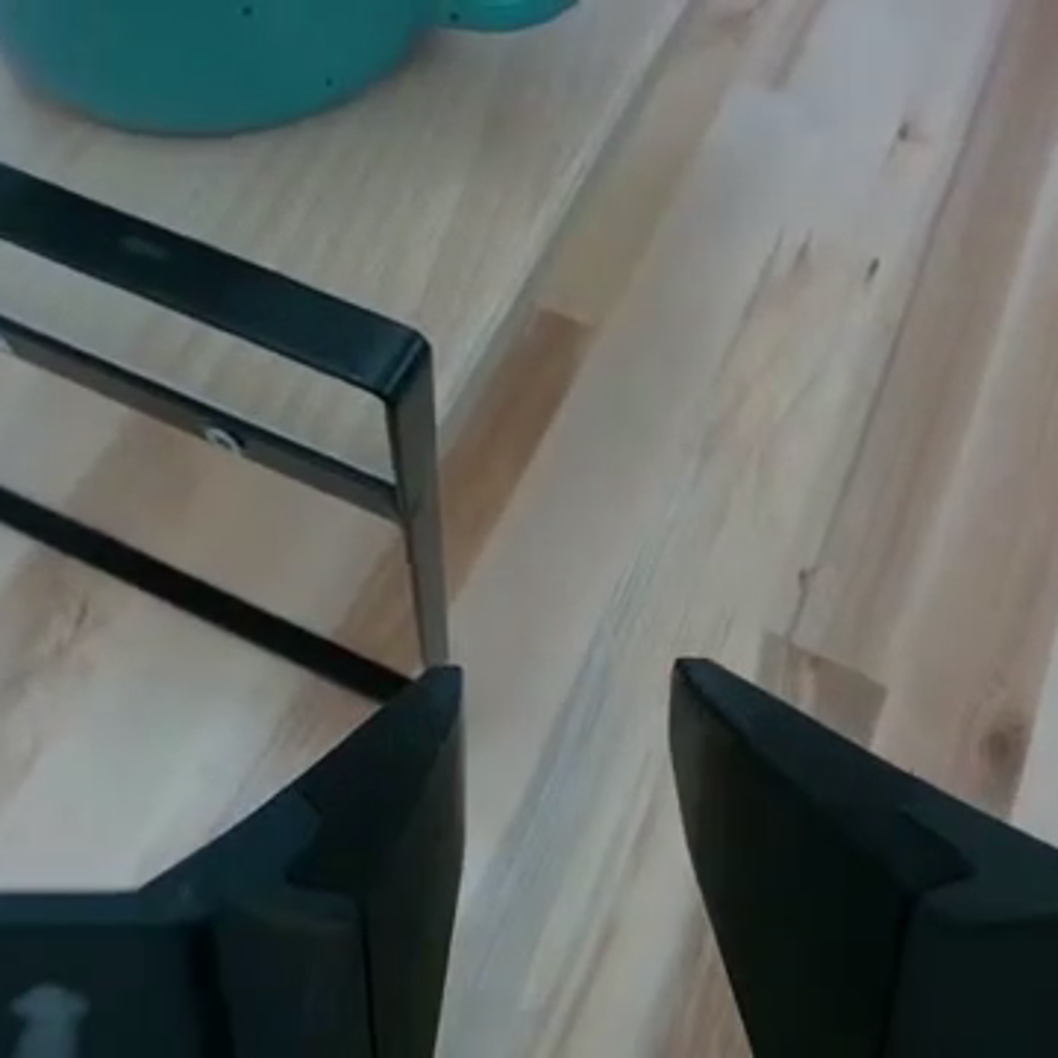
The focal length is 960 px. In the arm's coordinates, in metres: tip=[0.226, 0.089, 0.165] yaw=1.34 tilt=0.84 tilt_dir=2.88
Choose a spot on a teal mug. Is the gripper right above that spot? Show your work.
Teal mug: pixel (195, 69)
Spot straight below the gripper: (497, 909)
Offset right in the picture ~ -0.060 m
Offset up in the picture ~ 0.118 m
Picture right, in the arm's axes = (cos(yaw), sin(yaw)) = (cos(1.34), sin(1.34)) = (0.229, 0.973)
Picture up, in the arm's axes = (-sin(yaw), cos(yaw)) = (-0.973, 0.229)
Move = offset right * picture right + offset up * picture up = -0.060 * (0.229, 0.973) + 0.118 * (-0.973, 0.229) = (-0.129, -0.031) m
Goal = tip + move = (0.226, 0.089) + (-0.129, -0.031) = (0.097, 0.058) m
Length of the move = sqrt((-0.129)**2 + (-0.031)**2) = 0.133 m
Lined up (within 0.02 m)? 0.133 >= 0.02, so no
